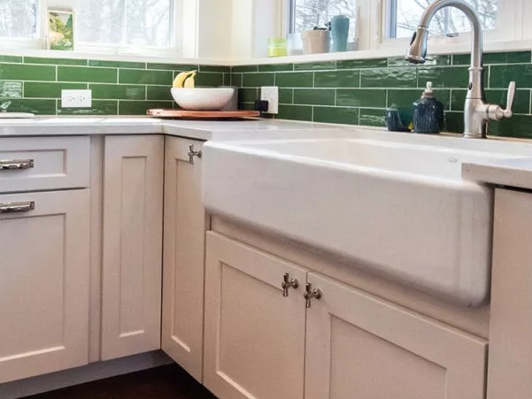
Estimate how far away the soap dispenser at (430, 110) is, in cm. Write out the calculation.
Endpoints: (428, 81), (428, 134)
True size ≈ 15.8 cm
Apparent size = 134 - 81 = 53 px
Focal length ≈ 680 px
Depth = focal length × true size / apparent size = 680 × 15.8 / 53 = 202.7 cm
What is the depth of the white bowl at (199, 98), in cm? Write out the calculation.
Endpoints: (170, 95), (235, 95)
True size ≈ 26.2 cm
Apparent size = 235 - 170 = 65 px
Depth = focal length × true size / apparent size = 680 × 26.2 / 65 = 274.1 cm
